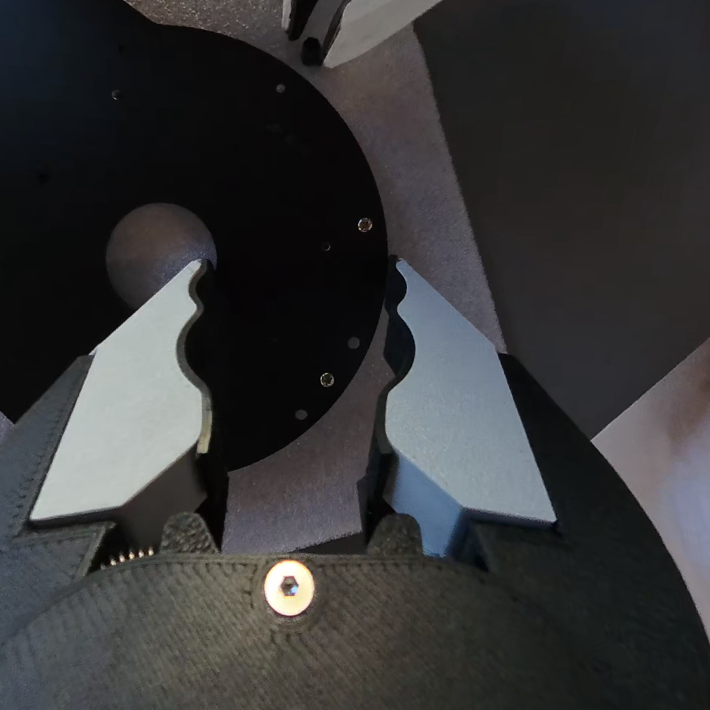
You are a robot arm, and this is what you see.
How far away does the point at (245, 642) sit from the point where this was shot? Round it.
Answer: Roughly 5 cm.
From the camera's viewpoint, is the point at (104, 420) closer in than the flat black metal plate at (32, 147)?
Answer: yes
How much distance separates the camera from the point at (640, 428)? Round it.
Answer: Depth: 21 cm.
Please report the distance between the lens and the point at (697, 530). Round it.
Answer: Somewhere near 20 cm.
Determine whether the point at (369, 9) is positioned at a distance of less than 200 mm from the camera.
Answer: yes
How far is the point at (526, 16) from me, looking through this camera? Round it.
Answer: Roughly 14 cm.
